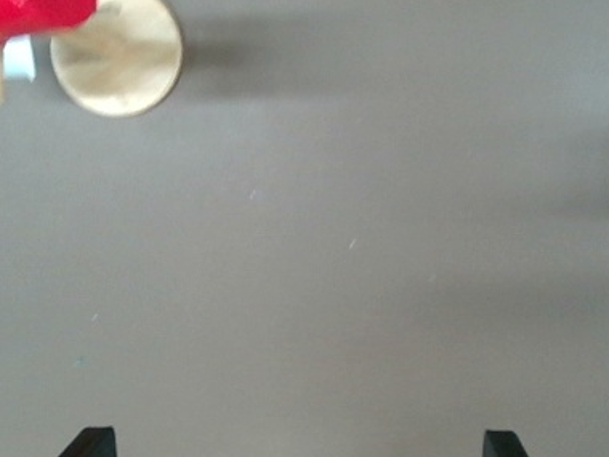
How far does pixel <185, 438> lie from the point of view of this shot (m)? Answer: From where the picture was taken, pixel <185, 438> is about 0.651 metres away.
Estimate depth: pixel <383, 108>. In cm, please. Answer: The estimated depth of pixel <383, 108> from the camera is 58.6 centimetres.
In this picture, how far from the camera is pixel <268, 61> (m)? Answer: Relative to the camera, pixel <268, 61> sits at a depth of 0.590 metres.
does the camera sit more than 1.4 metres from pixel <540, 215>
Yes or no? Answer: no
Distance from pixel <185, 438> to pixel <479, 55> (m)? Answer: Between pixel <479, 55> and pixel <185, 438>, the distance is 0.483 metres.
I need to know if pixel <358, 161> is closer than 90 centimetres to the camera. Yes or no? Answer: yes
